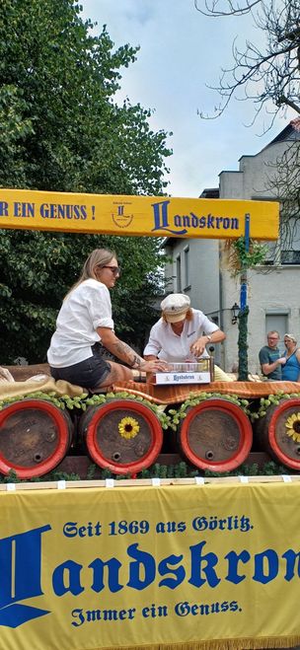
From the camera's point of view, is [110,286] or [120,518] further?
[110,286]

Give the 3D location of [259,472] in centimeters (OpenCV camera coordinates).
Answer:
(54, 74, 274)

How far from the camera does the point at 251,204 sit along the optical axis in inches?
121

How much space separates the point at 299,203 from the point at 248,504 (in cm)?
587

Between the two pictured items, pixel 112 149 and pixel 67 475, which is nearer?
pixel 67 475

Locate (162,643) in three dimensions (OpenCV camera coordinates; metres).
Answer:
(0.05, 1.35, 2.33)

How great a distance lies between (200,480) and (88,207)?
149 centimetres

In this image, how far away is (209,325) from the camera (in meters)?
3.25

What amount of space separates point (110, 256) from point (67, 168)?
5490 millimetres

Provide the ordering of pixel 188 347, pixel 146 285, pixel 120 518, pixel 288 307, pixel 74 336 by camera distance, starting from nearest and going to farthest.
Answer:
pixel 120 518 → pixel 74 336 → pixel 188 347 → pixel 288 307 → pixel 146 285

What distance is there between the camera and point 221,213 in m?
3.03

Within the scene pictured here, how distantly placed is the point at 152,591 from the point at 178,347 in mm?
1380

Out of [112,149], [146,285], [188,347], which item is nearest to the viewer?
[188,347]

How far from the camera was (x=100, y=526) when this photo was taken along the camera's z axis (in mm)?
2338

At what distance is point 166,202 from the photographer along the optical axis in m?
2.96

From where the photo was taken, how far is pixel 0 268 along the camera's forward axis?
7.04m

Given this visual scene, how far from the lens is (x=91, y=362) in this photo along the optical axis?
2.75 metres

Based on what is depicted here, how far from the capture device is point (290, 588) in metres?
2.47

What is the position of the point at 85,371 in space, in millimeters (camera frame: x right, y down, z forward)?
(-322, 231, 2736)

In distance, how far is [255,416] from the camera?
282 centimetres

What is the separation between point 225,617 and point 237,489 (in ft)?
1.80

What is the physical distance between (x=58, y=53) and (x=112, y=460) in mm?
7259

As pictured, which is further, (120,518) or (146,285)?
(146,285)
